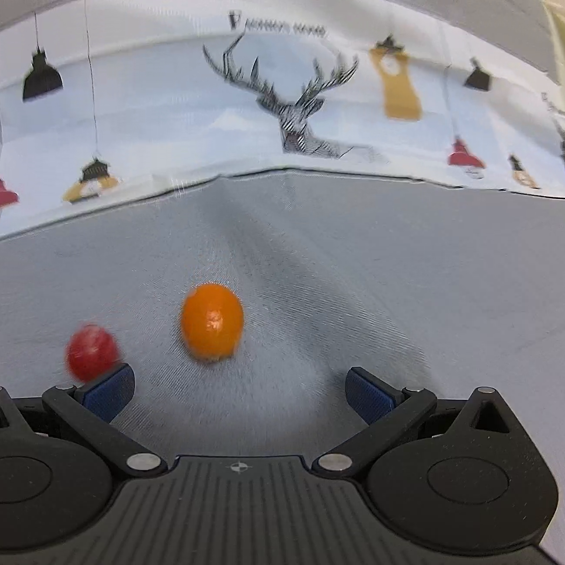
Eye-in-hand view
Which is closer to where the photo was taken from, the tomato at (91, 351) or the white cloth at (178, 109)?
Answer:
tomato
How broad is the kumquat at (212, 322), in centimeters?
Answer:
3.3
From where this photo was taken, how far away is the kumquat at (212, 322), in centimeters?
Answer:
16.1
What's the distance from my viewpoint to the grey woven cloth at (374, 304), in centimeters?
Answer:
17.9
